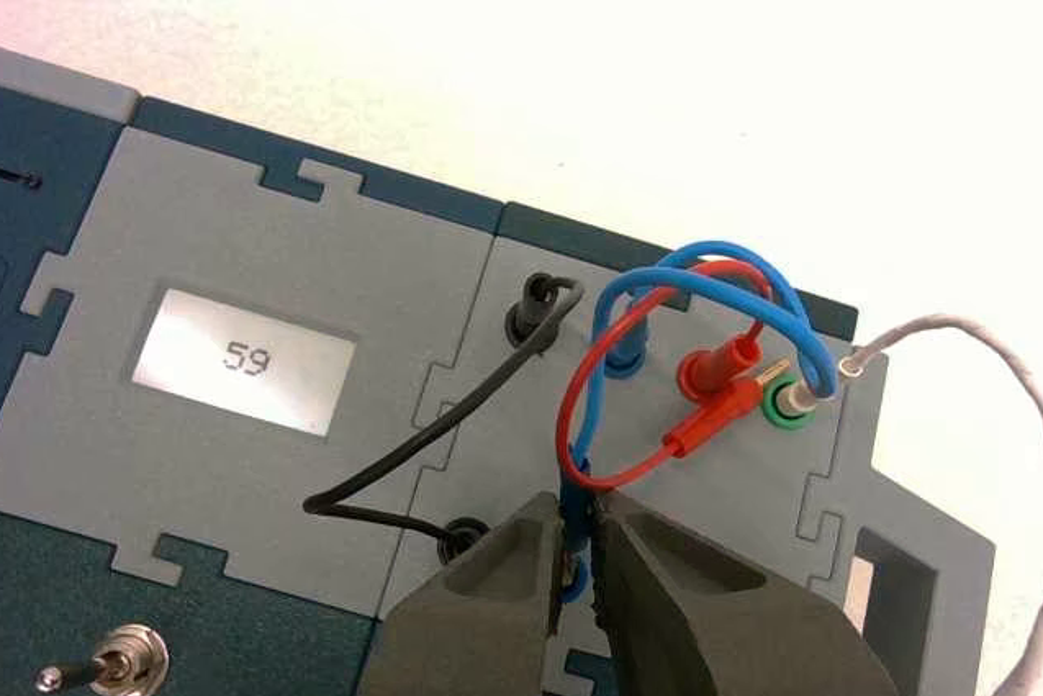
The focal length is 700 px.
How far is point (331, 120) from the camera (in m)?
0.278
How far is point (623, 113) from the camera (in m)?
0.290
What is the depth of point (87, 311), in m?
0.171
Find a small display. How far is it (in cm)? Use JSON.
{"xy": [230, 359], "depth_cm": 17.3}
